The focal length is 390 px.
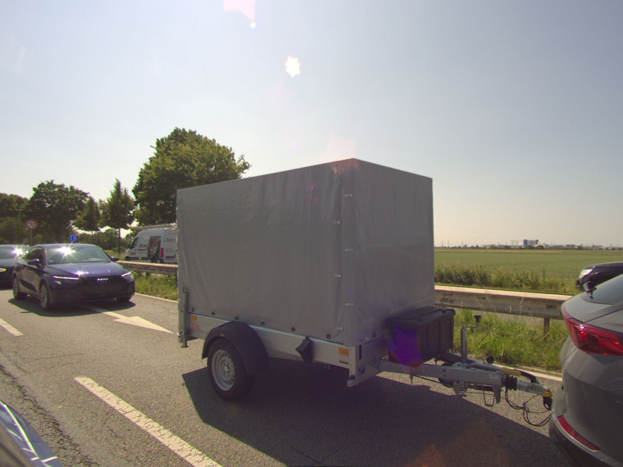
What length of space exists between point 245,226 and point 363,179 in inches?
52.6

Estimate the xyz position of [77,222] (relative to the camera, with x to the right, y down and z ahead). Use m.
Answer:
(-36.07, -1.71, 61.50)

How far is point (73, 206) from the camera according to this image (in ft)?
214

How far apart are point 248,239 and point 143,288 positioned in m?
9.13

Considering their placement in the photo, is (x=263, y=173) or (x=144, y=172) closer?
(x=263, y=173)

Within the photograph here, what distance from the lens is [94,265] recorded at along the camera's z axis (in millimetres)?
9221

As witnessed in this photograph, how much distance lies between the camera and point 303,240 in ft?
10.4

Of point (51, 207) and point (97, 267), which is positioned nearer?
point (97, 267)

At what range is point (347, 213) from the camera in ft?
9.48

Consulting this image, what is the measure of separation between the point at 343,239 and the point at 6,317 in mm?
8231

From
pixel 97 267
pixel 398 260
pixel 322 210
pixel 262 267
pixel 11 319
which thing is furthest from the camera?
pixel 97 267

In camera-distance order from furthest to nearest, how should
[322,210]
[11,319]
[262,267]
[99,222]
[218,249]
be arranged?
1. [99,222]
2. [11,319]
3. [218,249]
4. [262,267]
5. [322,210]

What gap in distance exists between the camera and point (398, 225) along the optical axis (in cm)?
330

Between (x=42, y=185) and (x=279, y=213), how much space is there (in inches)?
3006

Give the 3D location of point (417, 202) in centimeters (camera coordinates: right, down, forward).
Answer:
(100, -28, 358)

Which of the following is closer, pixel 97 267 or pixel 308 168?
pixel 308 168

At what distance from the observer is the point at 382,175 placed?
10.2 feet

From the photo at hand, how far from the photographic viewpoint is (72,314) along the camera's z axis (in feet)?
27.2

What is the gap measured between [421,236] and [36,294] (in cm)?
934

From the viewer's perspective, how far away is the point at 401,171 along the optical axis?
3.37 metres

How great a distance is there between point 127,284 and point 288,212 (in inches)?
276

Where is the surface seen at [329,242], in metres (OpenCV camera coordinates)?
(0.14, 0.07, 3.00)

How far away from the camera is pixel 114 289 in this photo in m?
8.97
